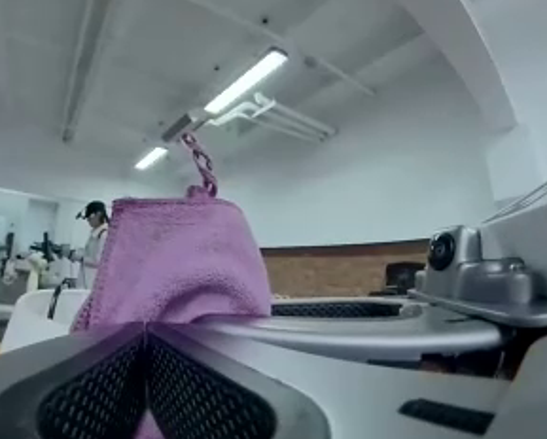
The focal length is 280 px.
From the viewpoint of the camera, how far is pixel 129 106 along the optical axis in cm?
390.3

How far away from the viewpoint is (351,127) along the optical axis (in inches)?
146.28

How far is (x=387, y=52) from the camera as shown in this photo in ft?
9.468

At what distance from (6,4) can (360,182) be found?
457.5 centimetres

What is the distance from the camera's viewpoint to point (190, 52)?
2.912 m

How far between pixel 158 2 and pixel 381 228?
3.359 m

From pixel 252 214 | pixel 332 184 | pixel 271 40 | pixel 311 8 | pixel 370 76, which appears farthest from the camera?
pixel 252 214

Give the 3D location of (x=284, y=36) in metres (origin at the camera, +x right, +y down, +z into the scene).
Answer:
(0.239, -1.798, 2.678)

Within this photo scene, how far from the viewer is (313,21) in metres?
2.561

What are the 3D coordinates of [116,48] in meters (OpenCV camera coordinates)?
(-1.554, -1.886, 2.425)

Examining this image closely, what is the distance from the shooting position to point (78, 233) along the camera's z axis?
15.937 ft

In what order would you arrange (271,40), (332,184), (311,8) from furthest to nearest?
(332,184) > (271,40) > (311,8)

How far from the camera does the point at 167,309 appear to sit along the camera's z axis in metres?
0.121

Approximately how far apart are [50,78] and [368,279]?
5.068 metres

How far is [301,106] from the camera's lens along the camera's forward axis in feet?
12.927

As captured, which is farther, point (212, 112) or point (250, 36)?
point (212, 112)

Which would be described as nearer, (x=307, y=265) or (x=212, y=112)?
(x=212, y=112)

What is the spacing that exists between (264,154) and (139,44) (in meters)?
2.601

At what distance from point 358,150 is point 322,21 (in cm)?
157.2

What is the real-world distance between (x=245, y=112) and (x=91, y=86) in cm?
207.8

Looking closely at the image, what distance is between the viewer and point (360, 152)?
11.959ft

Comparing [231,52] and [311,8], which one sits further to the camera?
[231,52]

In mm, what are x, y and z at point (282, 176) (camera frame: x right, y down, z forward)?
(155, -629, 4456)
